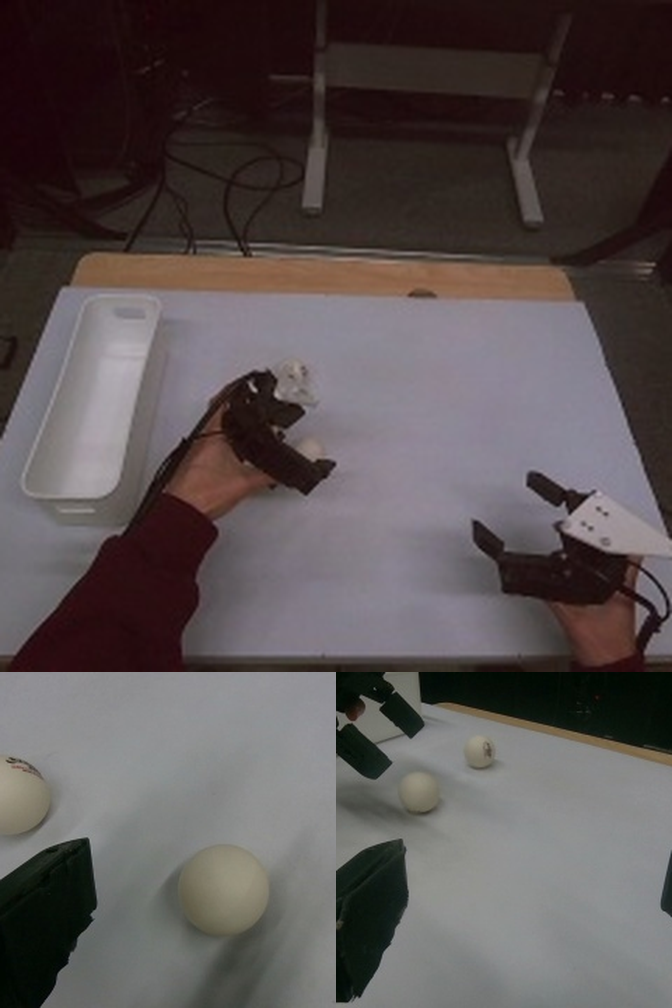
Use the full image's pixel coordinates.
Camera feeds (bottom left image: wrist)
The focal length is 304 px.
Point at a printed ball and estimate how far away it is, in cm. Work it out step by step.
Location: (2, 794)
Edge pixels: (3, 754), (3, 834)
Size in pixels = 834 − 754 = 80 px
True size ≈ 3.8 cm
Distance = focal length × true size / size in pixels = 304 × 3.8 / 80 = 14.4 cm
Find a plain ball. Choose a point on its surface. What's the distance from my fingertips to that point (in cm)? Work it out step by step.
Where the fingertips would meet: at (240, 857), depth ≈ 11.2 cm
Plain ball: at (221, 888), depth ≈ 11.8 cm
Forward = object depth − fingertip depth = 11.8 − 11.2 = 0.6 cm
Right of the fingertips ≈ -0.7 cm
Down from the fingertips ≈ 1.2 cm
Straight-line distance = √(forward² + right² + down²) = √(0.6² + (-0.7)² + 1.2²) = 1.5 cm
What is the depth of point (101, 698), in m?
0.201
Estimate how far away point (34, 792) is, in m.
0.147
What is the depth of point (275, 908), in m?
0.152
